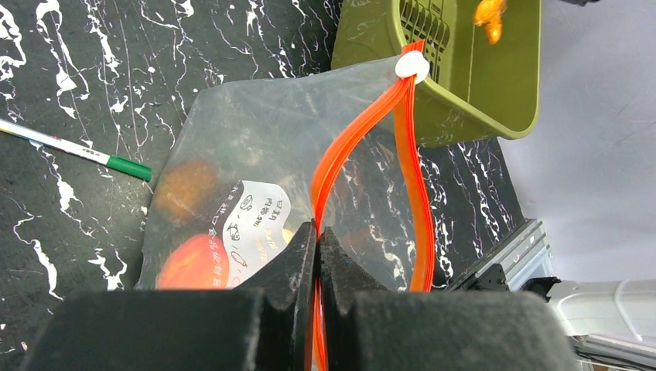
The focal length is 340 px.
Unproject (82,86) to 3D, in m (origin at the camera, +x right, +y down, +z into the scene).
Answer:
(-0.233, -0.100, 0.321)

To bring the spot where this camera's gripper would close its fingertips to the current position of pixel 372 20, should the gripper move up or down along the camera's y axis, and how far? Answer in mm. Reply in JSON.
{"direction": "up", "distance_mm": 203}

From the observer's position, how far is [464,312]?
0.032 meters

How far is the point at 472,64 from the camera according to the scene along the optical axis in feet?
1.853

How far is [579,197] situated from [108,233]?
781 millimetres

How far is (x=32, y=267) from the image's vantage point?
0.288m

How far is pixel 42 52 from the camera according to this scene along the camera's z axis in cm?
30.8

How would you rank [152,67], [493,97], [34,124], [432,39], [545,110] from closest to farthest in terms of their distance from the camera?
[34,124]
[152,67]
[493,97]
[432,39]
[545,110]

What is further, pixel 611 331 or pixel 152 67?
pixel 611 331

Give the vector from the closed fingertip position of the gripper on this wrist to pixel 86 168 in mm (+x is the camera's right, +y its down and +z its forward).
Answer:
(-223, -38, 167)

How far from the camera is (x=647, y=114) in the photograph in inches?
20.57

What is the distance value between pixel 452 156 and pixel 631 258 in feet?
1.278

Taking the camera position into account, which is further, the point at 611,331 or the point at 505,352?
the point at 611,331

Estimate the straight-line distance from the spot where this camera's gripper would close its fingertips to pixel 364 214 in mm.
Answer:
342

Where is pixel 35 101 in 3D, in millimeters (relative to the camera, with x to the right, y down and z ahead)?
(-261, -80, 301)

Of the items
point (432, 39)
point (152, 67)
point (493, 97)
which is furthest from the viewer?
point (432, 39)

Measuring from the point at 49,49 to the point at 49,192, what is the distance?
0.447ft

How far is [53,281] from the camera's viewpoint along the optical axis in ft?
0.967

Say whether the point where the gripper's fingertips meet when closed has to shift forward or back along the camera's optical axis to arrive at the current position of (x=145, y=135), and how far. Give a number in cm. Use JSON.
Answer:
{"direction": "forward", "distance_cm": 19.7}

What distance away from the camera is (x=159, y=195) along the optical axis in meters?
0.339

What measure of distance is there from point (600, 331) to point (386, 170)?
0.347 meters

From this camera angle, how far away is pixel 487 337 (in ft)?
0.101

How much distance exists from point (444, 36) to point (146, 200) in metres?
0.550

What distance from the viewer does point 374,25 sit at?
0.360 meters

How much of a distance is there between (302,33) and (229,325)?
1.605 ft

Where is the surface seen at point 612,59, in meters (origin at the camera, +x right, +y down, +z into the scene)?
(0.466, -0.208, 0.530)

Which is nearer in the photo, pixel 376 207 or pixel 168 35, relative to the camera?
pixel 168 35
